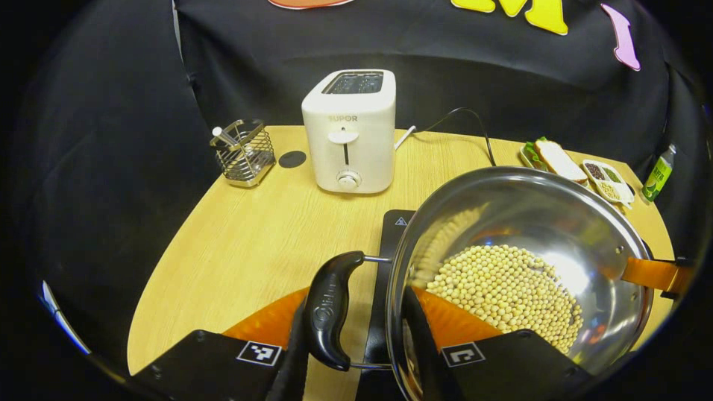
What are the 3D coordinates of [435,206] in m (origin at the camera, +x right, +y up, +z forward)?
(0.057, -0.005, 0.165)

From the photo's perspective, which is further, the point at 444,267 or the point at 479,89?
the point at 479,89

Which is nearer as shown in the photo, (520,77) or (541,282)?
(541,282)

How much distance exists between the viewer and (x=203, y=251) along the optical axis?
27.9 cm

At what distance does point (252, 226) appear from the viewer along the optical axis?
1.031 feet

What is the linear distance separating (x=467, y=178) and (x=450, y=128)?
43.0cm

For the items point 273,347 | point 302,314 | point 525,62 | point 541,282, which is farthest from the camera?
point 525,62

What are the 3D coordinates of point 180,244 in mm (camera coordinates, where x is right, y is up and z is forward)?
(-268, -79, 285)

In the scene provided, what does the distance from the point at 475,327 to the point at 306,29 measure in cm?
60.6

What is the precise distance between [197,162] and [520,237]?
0.738m

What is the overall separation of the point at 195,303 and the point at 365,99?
35.4cm

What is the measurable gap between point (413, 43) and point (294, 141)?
0.360 meters

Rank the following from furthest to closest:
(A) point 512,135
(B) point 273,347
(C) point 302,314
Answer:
1. (A) point 512,135
2. (C) point 302,314
3. (B) point 273,347

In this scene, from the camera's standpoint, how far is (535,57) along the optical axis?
1.158 feet

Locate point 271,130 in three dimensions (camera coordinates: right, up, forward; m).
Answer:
(-0.203, 0.184, 0.515)

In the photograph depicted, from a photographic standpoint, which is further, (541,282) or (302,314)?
(541,282)

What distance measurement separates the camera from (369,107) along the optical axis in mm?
248

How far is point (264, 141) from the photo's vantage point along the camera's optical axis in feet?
1.248

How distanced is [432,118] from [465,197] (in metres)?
0.427

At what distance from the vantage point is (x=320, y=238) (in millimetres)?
300

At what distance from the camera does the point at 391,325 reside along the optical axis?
10.0 centimetres

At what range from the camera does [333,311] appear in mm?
106

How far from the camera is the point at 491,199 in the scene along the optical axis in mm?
194
